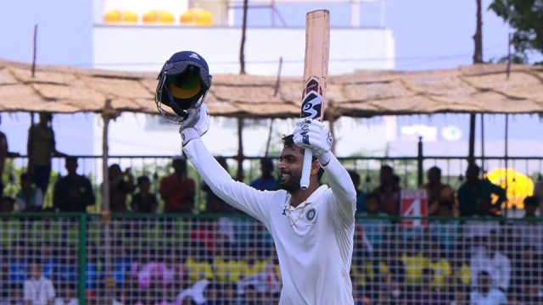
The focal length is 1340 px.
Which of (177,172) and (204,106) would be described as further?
(177,172)

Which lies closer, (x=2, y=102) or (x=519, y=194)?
(x=2, y=102)

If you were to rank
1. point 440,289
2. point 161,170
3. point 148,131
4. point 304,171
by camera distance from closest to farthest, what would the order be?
point 304,171
point 440,289
point 161,170
point 148,131

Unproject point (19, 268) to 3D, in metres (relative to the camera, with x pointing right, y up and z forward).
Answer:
(-2.58, -1.19, 13.73)

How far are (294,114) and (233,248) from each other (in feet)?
5.31

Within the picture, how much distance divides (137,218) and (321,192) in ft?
20.1

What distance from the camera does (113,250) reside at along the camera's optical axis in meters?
13.8

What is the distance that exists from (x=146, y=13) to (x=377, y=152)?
624 inches

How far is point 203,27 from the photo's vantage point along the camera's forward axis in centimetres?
5603

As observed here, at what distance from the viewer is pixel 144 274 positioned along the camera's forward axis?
13.7m

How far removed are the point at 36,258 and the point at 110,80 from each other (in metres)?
2.43

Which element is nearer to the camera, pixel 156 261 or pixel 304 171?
pixel 304 171

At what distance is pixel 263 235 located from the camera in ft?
45.2

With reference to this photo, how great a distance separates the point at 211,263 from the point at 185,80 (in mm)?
6090

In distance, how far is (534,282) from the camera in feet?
44.9

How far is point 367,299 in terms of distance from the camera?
45.0 ft

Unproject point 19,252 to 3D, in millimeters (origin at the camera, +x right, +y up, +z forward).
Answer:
(-2584, -1024, 13750)

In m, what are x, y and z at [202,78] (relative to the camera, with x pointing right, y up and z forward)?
(-0.40, 0.43, 7.67)

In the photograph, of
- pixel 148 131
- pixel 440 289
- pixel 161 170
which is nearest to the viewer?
pixel 440 289

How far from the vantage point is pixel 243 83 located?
15141 millimetres

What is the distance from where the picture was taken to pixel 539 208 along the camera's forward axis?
15836 mm

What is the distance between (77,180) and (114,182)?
0.45 m

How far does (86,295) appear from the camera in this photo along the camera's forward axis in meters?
13.8
